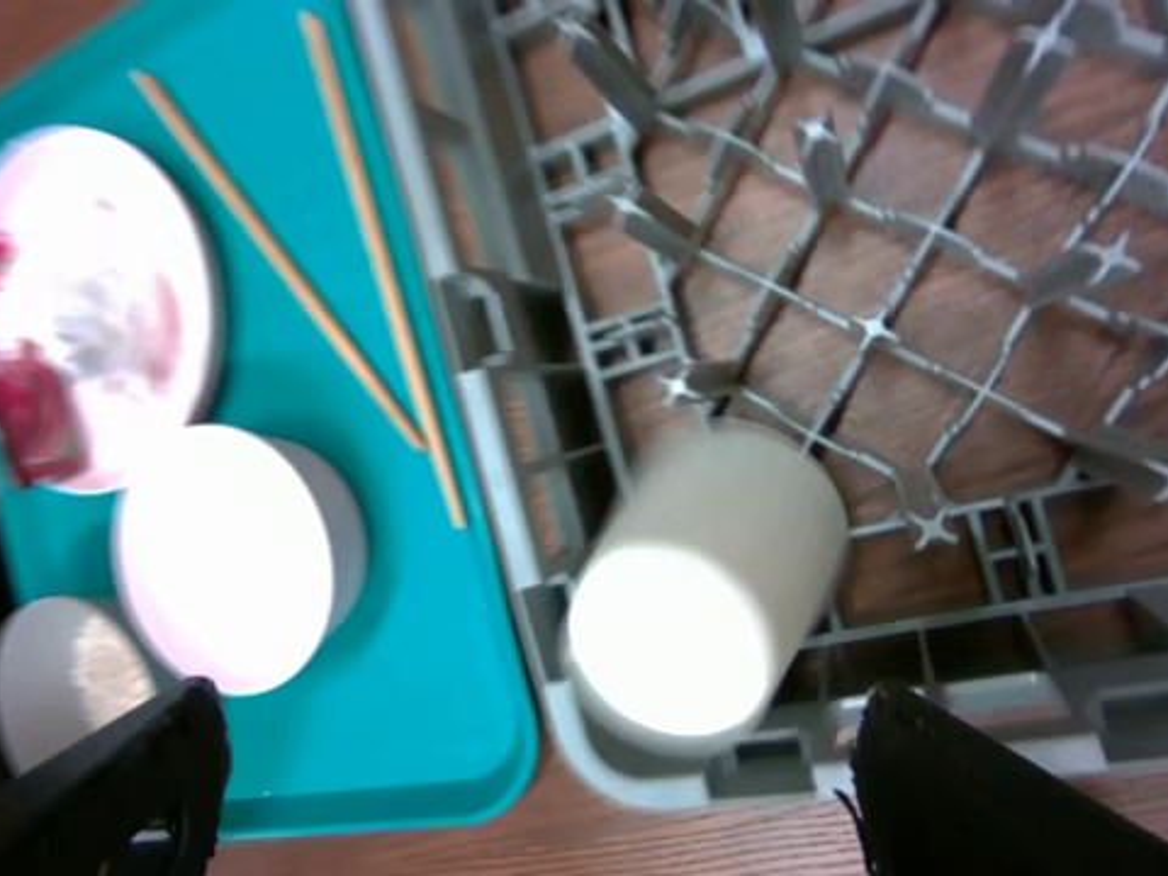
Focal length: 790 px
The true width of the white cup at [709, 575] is 59 mm.
